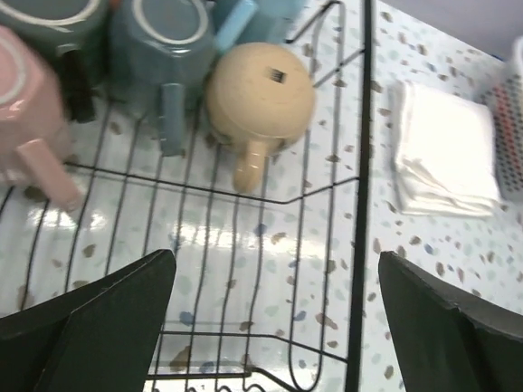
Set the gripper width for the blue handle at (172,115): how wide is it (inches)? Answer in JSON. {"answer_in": 0.8}
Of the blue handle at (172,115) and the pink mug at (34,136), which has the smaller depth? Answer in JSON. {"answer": "pink mug"}
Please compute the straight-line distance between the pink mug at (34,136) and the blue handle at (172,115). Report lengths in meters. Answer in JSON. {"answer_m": 0.092}
